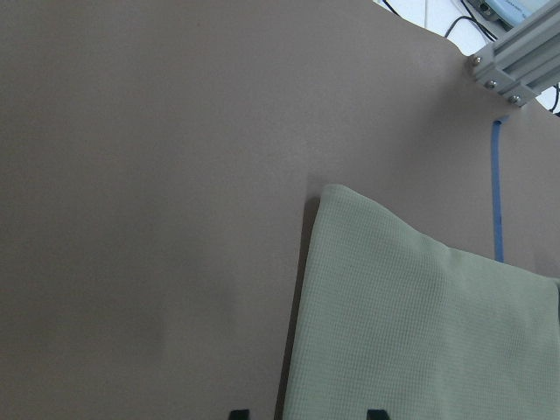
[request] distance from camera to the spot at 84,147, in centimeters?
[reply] 21.5 cm
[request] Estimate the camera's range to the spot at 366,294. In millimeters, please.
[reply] 262 mm
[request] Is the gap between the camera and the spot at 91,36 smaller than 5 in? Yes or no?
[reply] no
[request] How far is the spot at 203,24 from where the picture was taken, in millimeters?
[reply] 274 mm
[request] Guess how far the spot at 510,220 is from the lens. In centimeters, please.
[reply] 35.4 cm
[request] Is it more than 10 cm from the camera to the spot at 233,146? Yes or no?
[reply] yes
